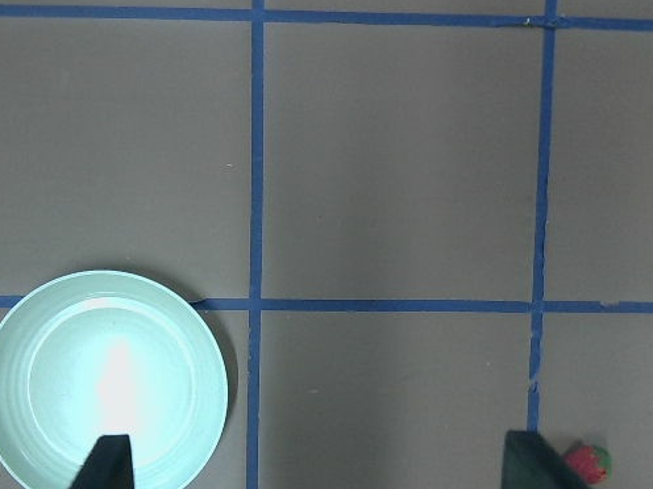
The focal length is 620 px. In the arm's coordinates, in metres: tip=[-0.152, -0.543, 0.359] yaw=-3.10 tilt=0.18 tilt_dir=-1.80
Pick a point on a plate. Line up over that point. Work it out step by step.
Plate: pixel (102, 352)
Where the gripper would land: (276, 330)
Gap right in the image ≈ -0.145 m
Gap up in the image ≈ -0.016 m
Image right, in the arm's axes = (cos(yaw), sin(yaw)) = (cos(-3.10), sin(-3.10)) = (-0.999, -0.042)
Image up, in the arm's axes = (-sin(yaw), cos(yaw)) = (0.042, -0.999)
Move = gap right × image right + gap up × image up = -0.145 × (-0.999, -0.042) + (-0.016) × (0.042, -0.999) = (0.144, 0.022) m
Goal = tip + move = (-0.152, -0.543) + (0.144, 0.022) = (-0.008, -0.521) m
Distance to move = √(0.144² + 0.022²) = 0.146 m
Already lined up (within 0.02 m)? 0.146 ≥ 0.02, so no
